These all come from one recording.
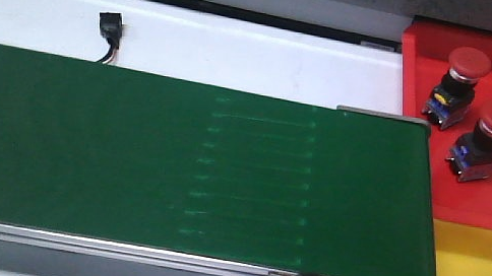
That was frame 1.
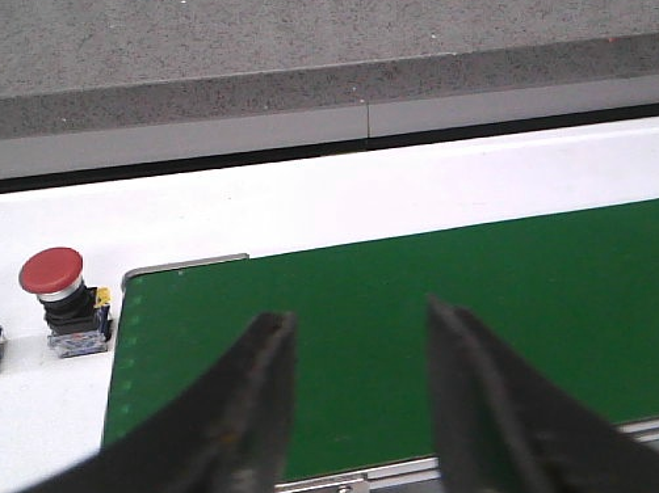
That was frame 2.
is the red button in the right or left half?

left

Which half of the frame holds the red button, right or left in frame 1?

right

